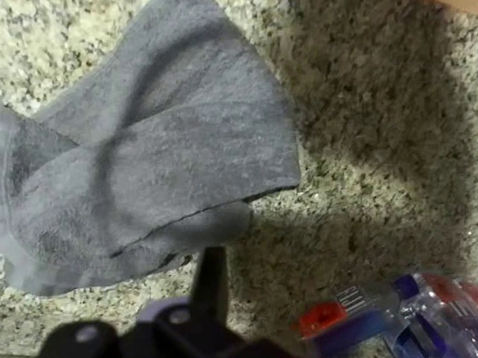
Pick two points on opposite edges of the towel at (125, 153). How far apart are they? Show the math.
Physical size ≈ 20.7 cm
Opposite edges: (79, 79), (189, 254)
Apparent size = √((189 − 79)² + (254 − 79)²) = 207 px
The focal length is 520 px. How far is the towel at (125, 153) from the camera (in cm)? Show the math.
Depth = focal length × physical size / apparent size = 520 × 20.7 / 207 = 52.0 cm
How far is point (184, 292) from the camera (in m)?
0.670
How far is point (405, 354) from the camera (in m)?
0.727
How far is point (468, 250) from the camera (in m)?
0.749
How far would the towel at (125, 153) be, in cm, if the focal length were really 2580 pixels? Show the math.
Depth = focal length × physical size / apparent size = 2580 × 20.7 / 207 = 258.0 cm
